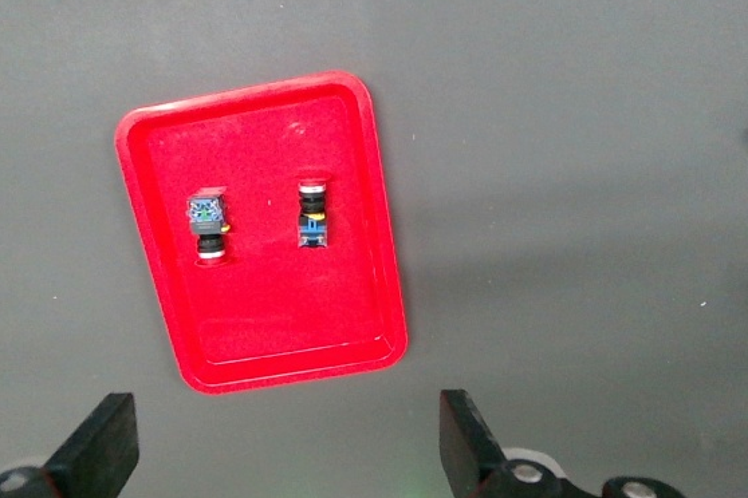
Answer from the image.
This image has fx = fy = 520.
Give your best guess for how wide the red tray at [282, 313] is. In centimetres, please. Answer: 26.4cm.
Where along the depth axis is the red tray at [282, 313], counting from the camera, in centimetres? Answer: 60.8cm.
